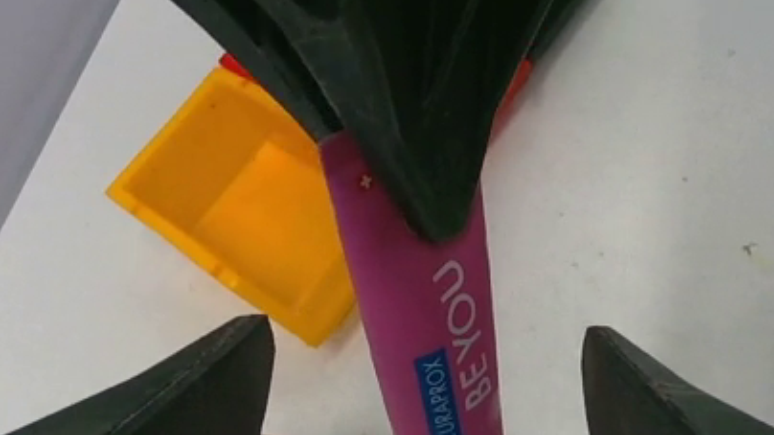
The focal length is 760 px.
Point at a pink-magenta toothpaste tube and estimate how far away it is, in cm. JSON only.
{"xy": [424, 292], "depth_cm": 16.4}
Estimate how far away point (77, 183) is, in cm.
63.7
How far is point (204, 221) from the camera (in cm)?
56.7
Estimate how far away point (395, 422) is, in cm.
19.0
